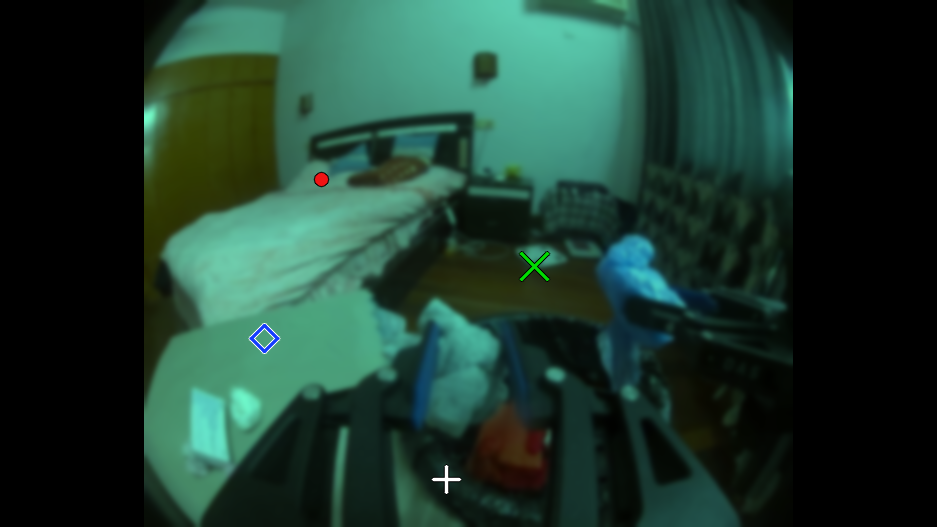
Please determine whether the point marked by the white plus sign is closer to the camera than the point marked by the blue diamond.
yes
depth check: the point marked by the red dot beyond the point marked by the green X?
yes
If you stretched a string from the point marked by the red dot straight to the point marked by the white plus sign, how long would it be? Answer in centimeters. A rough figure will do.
My estimate is 244 cm.
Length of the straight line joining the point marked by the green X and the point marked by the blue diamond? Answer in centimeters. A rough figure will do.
That's roughly 153 cm.
